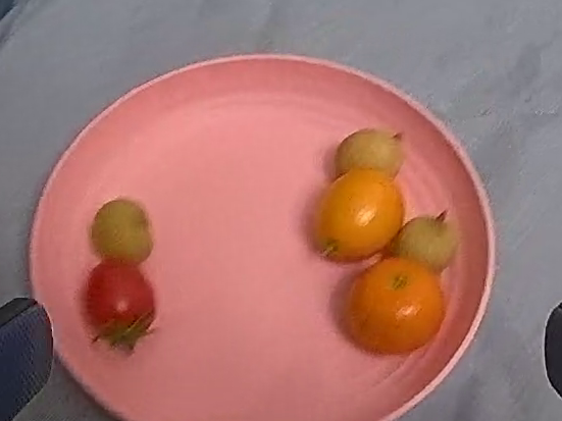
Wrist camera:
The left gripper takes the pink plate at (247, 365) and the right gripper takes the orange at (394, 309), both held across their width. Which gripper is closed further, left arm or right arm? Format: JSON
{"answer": "right arm"}

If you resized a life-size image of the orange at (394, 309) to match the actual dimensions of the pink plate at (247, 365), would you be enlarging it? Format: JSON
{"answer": "yes"}

